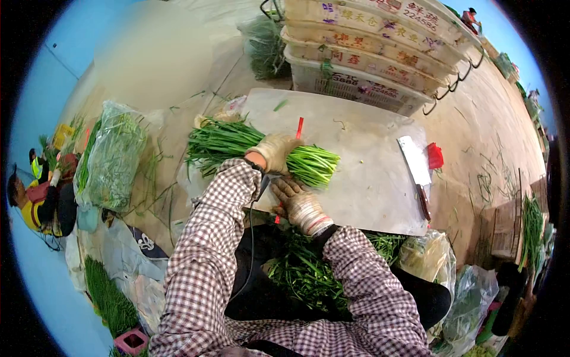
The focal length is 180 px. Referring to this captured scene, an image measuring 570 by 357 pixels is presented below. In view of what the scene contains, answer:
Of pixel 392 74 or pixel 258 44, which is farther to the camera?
pixel 258 44

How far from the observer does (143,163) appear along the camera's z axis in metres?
0.90

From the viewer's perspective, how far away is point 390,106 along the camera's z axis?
2.270 ft

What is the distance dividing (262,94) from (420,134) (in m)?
0.60

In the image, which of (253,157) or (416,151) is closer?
(253,157)

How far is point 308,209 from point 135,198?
1096 millimetres

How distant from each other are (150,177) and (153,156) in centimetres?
13.6

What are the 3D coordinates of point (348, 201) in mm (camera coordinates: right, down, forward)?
(179, 52, 484)

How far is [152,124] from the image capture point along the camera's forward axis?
985mm

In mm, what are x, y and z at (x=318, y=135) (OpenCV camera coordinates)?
(108, -146, 547)

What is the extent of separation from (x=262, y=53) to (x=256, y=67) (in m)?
0.12

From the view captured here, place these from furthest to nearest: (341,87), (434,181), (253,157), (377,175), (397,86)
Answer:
(434,181) → (341,87) → (397,86) → (377,175) → (253,157)

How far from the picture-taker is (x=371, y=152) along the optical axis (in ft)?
1.70

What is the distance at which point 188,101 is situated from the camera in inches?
38.30

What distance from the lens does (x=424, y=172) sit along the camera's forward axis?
0.47 meters

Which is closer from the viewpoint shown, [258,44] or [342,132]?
[342,132]

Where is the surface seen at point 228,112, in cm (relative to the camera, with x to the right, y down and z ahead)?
(-22.7, -28.6, 68.1)

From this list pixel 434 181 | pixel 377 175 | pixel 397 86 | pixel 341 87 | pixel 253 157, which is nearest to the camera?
pixel 253 157

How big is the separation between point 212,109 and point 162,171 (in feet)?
1.57

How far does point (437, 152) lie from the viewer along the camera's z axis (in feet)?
1.52

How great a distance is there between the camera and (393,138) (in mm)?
522

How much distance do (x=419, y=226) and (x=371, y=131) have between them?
34.8 cm

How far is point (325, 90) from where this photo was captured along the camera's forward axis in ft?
2.35
